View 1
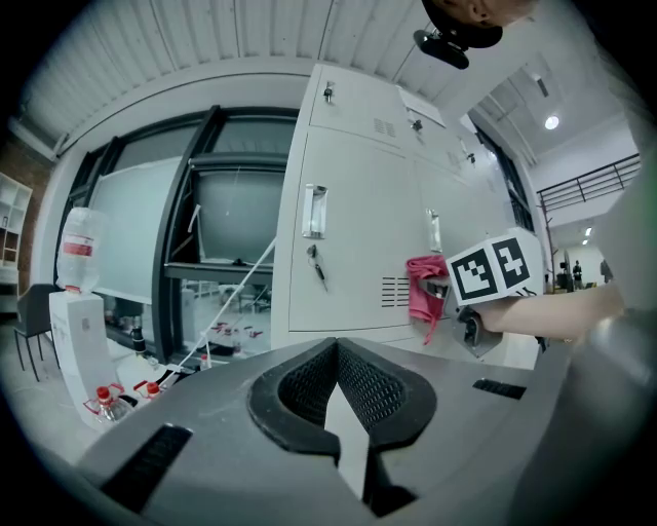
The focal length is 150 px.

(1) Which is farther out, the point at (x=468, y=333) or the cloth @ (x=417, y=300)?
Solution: the cloth @ (x=417, y=300)
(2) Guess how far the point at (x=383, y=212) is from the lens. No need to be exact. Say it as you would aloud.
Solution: thirty-one centimetres
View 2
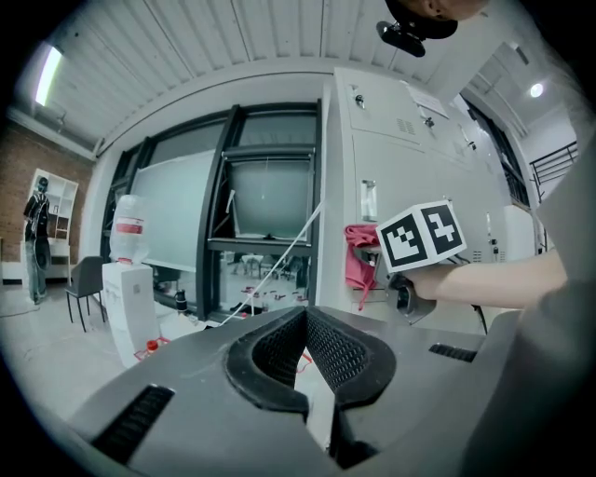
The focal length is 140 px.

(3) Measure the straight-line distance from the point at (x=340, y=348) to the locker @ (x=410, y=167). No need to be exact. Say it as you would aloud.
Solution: forty-nine centimetres
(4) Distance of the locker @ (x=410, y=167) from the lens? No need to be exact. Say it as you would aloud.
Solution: thirty-three centimetres
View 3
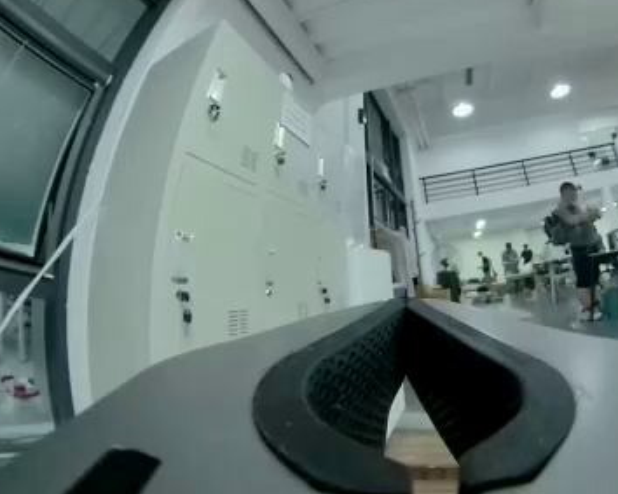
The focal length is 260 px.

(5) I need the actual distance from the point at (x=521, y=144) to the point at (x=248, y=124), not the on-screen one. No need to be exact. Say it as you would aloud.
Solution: five hundred twenty-three centimetres
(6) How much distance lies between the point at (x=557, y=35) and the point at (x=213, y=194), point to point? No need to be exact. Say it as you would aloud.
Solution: two hundred thirty centimetres
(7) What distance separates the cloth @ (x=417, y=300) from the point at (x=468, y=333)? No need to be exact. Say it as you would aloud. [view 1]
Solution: twelve centimetres
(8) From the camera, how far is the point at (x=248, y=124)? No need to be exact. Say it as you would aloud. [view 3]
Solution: eighty centimetres
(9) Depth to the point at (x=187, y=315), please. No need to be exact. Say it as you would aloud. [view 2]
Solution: ninety-eight centimetres
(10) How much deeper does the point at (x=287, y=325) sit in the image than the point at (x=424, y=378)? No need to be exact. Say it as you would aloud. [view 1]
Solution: nineteen centimetres
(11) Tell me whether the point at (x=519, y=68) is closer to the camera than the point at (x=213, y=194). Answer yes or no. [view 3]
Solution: no
